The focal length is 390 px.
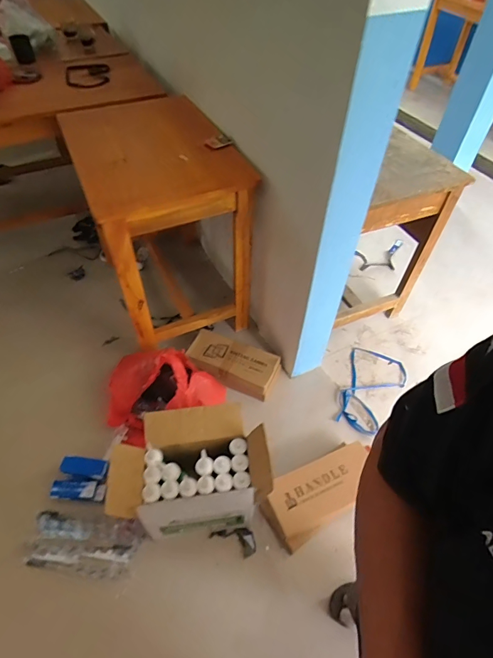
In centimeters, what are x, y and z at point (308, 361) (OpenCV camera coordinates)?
(26.4, 14.1, 168.0)

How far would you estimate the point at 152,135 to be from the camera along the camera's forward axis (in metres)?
1.365

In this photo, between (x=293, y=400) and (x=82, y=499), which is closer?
(x=82, y=499)

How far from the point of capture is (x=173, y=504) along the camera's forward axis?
1.001 metres

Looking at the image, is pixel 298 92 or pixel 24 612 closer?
pixel 298 92

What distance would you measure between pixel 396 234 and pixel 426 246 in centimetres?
62.1

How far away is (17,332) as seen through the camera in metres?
1.924

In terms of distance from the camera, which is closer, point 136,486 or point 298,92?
point 298,92

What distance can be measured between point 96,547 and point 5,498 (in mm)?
371

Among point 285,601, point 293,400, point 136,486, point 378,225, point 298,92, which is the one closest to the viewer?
point 298,92

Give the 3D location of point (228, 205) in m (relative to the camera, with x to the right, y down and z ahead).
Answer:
(-0.056, -0.386, 1.231)

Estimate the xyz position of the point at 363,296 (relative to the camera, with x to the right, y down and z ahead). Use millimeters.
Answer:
(601, -169, 2018)

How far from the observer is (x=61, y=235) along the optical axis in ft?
6.975

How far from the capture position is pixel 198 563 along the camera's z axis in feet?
3.908

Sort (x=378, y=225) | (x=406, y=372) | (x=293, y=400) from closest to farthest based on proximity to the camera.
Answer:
(x=378, y=225)
(x=293, y=400)
(x=406, y=372)

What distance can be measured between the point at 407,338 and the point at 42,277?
1796mm

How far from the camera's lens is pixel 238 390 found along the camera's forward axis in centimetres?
152.1

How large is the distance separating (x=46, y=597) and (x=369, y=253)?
6.920ft

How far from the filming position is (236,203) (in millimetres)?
1221

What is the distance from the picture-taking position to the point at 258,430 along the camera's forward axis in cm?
109.4

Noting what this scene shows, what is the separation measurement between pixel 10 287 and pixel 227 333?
3.828 feet

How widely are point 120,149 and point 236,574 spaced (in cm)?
137.8

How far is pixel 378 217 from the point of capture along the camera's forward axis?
1.301 metres
